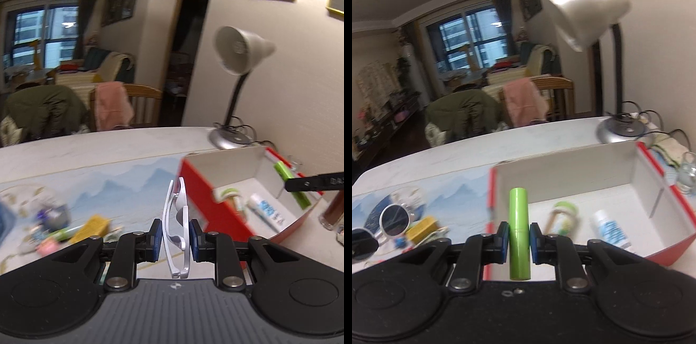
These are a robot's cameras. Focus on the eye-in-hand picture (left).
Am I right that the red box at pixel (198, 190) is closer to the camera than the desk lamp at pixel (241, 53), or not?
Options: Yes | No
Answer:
Yes
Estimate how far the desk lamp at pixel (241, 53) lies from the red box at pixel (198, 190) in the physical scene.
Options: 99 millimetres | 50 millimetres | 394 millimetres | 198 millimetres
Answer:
394 millimetres
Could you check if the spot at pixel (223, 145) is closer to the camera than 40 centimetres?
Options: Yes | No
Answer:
No
